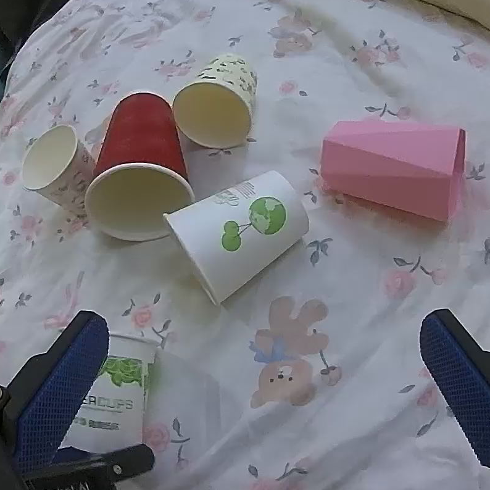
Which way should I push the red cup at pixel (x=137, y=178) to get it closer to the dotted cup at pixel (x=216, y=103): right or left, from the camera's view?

right

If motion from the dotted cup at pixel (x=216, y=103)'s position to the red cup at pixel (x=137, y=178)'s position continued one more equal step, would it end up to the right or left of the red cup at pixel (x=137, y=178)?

left

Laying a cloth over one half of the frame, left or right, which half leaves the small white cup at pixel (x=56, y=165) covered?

left

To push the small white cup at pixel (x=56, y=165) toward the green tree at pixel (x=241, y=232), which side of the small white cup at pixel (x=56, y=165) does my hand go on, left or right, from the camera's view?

left

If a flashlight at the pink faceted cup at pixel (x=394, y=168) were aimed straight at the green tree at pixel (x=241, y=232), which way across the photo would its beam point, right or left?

left

